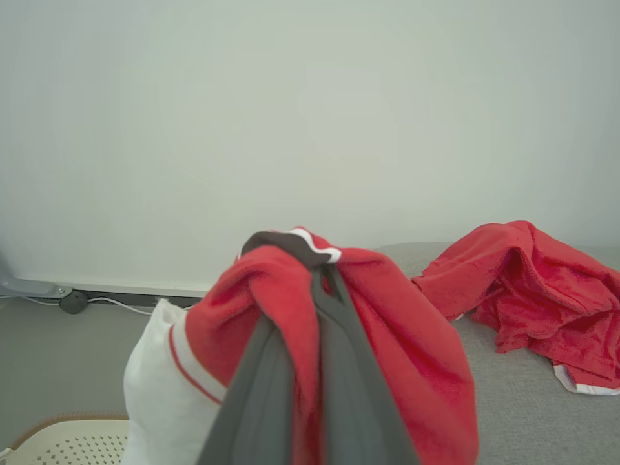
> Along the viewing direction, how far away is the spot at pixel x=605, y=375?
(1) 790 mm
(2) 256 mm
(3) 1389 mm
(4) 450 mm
(2) 256 mm
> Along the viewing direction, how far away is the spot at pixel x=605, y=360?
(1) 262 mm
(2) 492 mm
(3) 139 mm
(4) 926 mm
(1) 262 mm
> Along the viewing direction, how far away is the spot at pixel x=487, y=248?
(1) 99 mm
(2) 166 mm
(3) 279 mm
(3) 279 mm
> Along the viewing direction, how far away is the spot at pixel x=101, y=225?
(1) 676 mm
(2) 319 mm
(1) 676 mm
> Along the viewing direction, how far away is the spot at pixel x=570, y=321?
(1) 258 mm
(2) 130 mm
(1) 258 mm
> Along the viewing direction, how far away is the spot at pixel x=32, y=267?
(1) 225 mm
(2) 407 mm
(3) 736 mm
(3) 736 mm
